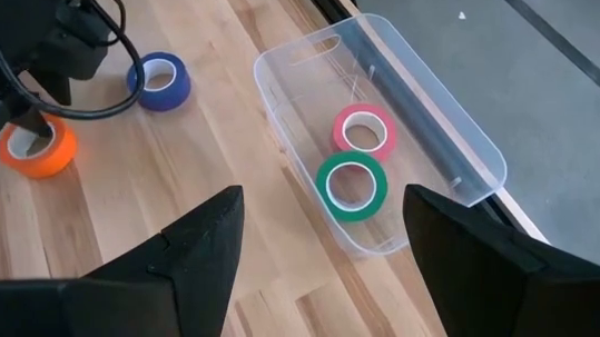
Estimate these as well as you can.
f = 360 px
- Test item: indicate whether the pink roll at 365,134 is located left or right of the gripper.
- right
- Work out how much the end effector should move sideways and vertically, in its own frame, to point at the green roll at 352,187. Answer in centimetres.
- right by 4.3 cm, down by 10.8 cm
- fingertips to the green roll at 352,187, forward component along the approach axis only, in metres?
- approx. 0.205 m
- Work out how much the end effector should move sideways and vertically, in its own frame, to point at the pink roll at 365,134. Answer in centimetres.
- right by 5.9 cm, down by 6.8 cm
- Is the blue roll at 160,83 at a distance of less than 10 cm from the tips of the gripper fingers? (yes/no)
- no
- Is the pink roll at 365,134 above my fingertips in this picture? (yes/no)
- yes
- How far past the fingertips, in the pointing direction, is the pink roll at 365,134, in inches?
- approx. 9.5 in
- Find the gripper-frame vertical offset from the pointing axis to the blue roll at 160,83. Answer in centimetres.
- down by 2.8 cm
